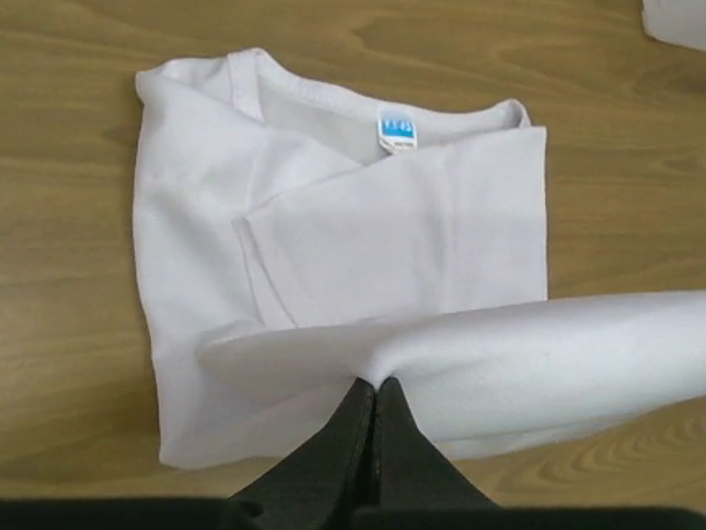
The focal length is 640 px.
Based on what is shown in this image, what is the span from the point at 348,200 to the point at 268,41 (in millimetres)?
95

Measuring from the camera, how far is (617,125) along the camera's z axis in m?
0.475

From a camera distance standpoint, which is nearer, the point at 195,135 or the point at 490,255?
the point at 195,135

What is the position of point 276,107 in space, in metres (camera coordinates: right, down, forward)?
(-0.040, -0.084, 0.350)

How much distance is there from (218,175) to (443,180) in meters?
0.141

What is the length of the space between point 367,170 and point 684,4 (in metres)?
0.284

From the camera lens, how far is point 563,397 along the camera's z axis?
169 mm

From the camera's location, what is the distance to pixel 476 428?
0.166m

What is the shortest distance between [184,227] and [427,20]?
21.0 centimetres

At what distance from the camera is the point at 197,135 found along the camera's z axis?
12.63 inches

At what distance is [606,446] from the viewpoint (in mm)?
423

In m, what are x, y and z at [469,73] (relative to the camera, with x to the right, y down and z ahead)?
(0.076, -0.124, 0.418)

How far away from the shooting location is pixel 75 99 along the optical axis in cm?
30.9

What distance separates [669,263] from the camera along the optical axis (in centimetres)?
48.0

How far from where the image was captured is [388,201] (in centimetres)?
37.5

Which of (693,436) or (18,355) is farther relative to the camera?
(693,436)

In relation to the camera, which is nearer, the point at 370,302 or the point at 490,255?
the point at 370,302

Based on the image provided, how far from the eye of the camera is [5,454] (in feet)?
0.895

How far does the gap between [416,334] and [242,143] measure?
204mm

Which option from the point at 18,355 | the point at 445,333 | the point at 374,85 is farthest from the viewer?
the point at 374,85

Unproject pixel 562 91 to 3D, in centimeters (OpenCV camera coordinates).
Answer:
(15.0, -12.4, 45.4)

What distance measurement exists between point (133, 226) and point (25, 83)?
0.077m

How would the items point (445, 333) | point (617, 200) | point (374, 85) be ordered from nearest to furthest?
point (445, 333)
point (374, 85)
point (617, 200)
